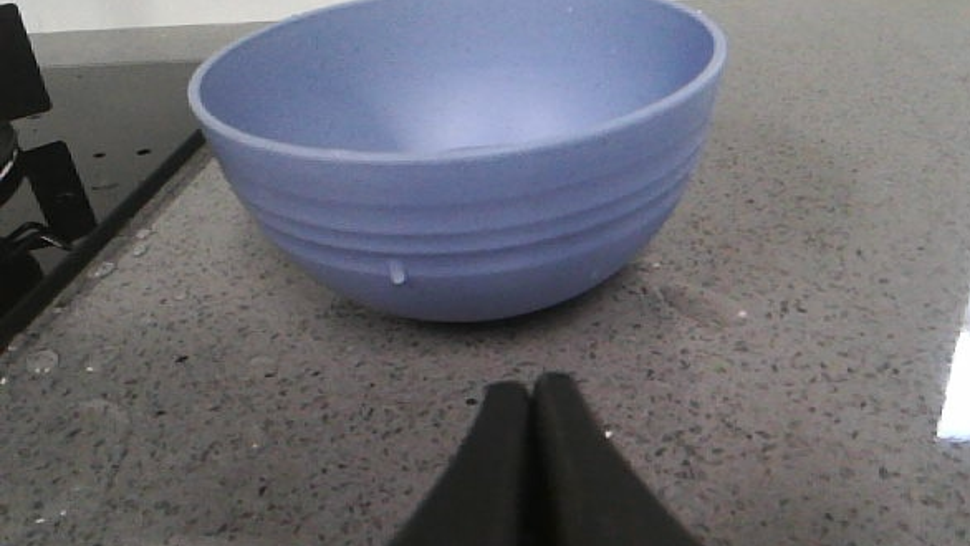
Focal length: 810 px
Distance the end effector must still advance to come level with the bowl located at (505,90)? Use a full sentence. The forward distance from the fingertips along the gripper's pointing direction to the bowl located at (505,90) is 0.205 metres.
